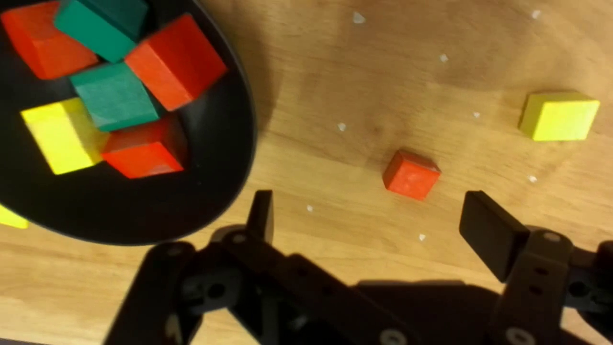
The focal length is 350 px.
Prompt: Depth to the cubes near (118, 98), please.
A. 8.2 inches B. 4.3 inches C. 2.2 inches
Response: A

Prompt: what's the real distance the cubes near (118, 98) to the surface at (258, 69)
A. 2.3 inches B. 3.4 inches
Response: B

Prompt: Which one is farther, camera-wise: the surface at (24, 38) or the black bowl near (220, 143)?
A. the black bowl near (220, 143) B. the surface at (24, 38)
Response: A

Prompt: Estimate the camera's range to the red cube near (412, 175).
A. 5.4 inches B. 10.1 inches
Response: B

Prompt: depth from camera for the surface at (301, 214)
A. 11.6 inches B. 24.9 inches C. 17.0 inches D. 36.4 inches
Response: A

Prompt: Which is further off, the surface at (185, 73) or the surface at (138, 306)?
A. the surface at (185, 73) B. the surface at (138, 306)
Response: A

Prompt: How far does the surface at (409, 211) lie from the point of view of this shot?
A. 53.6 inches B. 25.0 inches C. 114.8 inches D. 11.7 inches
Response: D

